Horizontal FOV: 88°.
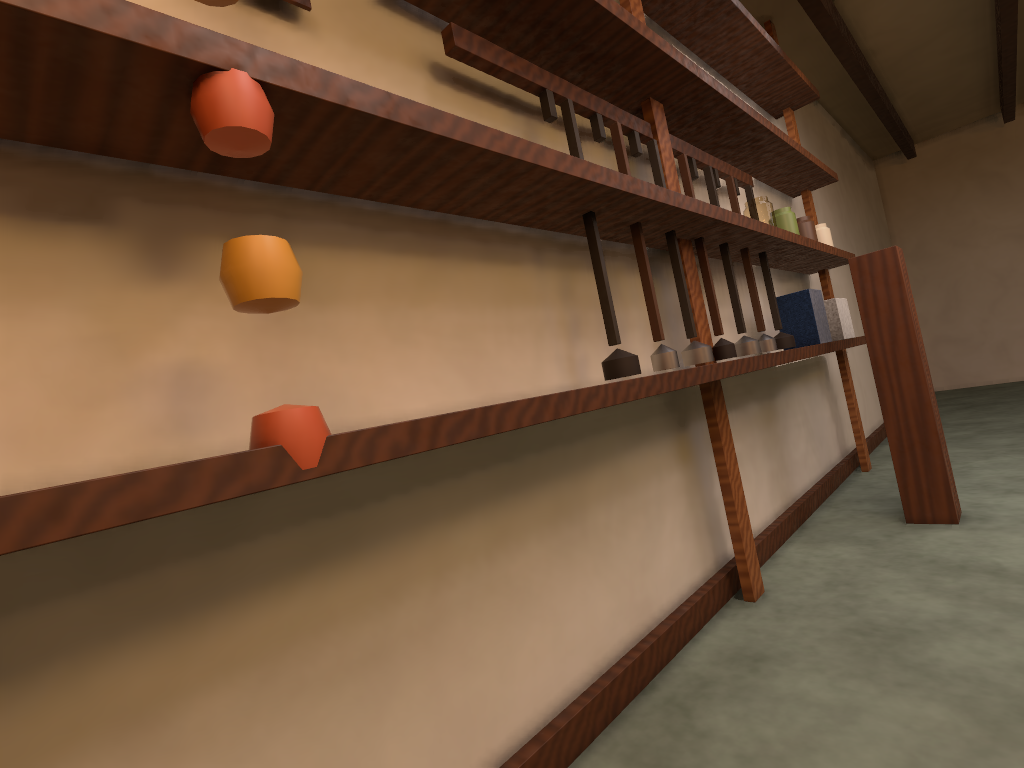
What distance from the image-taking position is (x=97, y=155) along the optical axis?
0.800m

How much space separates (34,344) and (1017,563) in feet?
8.694

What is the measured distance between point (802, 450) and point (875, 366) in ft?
2.388

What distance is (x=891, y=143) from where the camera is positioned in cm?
628.8

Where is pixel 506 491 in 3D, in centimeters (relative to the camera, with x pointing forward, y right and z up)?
(128.3, -1.3, -26.2)

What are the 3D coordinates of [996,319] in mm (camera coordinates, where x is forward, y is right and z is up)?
(6143, 5661, 754)

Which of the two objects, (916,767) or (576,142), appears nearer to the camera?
(916,767)

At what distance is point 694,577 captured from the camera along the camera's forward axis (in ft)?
6.077

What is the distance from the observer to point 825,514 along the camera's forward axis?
8.713 ft

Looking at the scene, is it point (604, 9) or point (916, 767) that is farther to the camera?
point (604, 9)

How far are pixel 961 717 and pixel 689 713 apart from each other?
0.565 meters

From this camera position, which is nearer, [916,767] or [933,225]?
[916,767]

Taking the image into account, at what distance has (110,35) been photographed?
0.572 metres

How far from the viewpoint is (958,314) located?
6369 mm

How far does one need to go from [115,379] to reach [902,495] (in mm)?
2814

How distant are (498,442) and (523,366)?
0.229m

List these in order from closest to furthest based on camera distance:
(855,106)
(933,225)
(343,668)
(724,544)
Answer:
(343,668), (724,544), (855,106), (933,225)

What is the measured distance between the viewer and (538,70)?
4.817 ft

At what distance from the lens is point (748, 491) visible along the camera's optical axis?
7.553ft

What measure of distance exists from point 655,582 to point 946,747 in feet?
2.463

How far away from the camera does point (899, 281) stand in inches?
88.31

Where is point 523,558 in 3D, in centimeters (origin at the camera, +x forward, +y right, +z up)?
(128.7, 2.8, -42.7)

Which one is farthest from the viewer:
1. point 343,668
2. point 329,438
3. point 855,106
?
point 855,106
